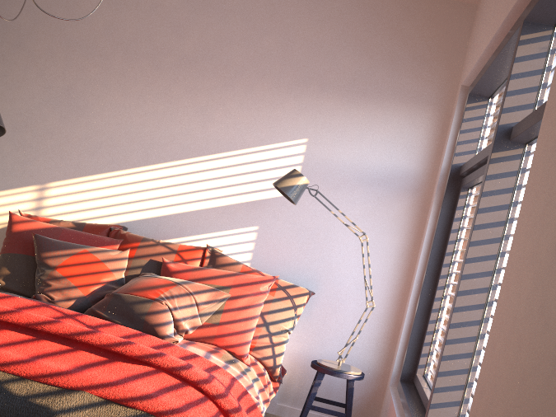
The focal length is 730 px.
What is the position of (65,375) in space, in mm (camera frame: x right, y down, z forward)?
(-835, 654, 2780)

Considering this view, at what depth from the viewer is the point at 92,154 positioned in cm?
512

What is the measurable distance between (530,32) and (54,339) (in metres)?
2.38

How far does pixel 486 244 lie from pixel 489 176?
282 millimetres

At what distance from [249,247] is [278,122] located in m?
0.86

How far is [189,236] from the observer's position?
16.4 ft

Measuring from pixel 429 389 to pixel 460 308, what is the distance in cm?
111

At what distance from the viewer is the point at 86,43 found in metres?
5.16

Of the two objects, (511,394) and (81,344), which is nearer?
(511,394)

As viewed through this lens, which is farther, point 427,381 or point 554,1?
point 427,381

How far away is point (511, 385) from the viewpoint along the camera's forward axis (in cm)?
166

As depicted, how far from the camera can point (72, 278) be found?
4.19m

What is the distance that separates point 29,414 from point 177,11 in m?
3.25

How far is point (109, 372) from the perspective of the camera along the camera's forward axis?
113 inches

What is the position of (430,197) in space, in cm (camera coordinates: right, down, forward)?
(99, -7, 486)

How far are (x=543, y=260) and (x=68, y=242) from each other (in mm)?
3345

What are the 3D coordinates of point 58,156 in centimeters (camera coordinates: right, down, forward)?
(-156, -37, 514)

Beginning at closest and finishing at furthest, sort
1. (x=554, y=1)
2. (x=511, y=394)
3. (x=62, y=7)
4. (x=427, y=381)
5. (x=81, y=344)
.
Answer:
(x=511, y=394)
(x=554, y=1)
(x=81, y=344)
(x=427, y=381)
(x=62, y=7)

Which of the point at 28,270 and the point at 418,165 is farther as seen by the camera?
the point at 418,165

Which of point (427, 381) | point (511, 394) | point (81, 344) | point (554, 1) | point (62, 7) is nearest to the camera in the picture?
point (511, 394)

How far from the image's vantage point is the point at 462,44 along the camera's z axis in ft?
16.0

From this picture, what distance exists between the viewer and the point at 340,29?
498 centimetres

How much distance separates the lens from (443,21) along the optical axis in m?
4.91
